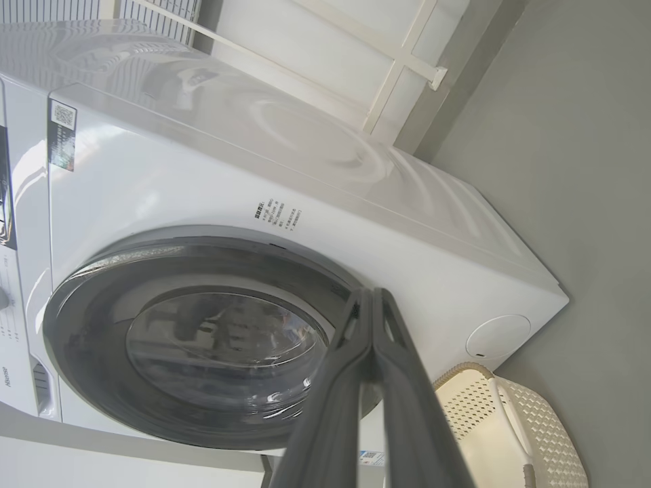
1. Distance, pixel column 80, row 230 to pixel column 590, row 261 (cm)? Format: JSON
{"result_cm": 69.4}
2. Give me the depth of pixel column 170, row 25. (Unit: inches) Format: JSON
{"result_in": 46.1}
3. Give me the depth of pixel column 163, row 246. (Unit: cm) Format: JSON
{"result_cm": 37.3}
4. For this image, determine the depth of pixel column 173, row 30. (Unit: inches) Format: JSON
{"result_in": 46.1}
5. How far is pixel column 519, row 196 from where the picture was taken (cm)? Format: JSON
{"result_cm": 68.7}
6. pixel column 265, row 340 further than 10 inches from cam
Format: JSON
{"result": true}
